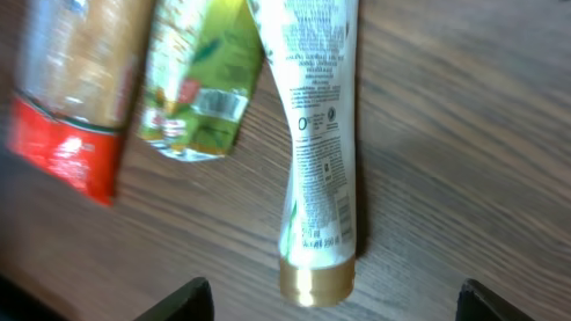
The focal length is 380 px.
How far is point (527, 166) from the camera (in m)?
0.21
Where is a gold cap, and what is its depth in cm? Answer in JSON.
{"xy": [314, 286], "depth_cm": 20.9}
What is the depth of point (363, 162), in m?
0.24
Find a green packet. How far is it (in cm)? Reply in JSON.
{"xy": [203, 70], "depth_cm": 21.3}
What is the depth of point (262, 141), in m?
0.26
